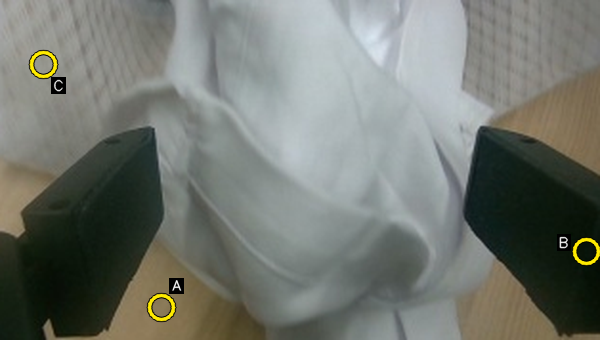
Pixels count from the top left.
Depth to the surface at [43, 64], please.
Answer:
About 0.144 meters.
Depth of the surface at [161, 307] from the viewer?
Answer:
About 0.141 meters.
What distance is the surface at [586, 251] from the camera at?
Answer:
About 0.067 meters.
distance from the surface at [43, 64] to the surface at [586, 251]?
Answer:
About 0.166 meters.
